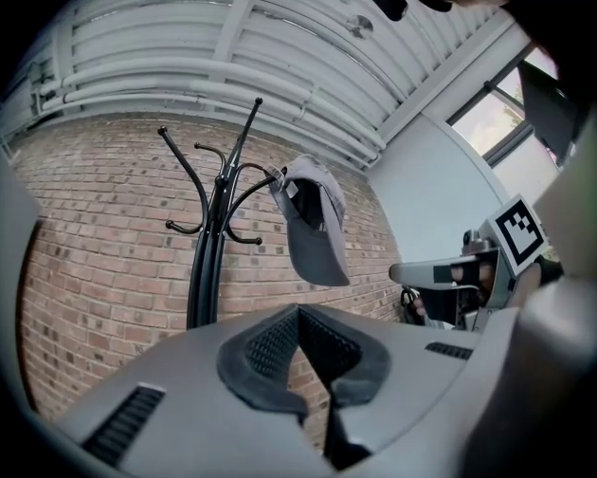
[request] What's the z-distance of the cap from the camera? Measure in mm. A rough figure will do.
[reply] 301 mm from the camera.
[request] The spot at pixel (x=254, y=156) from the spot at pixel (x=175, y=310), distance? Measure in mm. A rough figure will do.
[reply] The distance is about 961 mm.
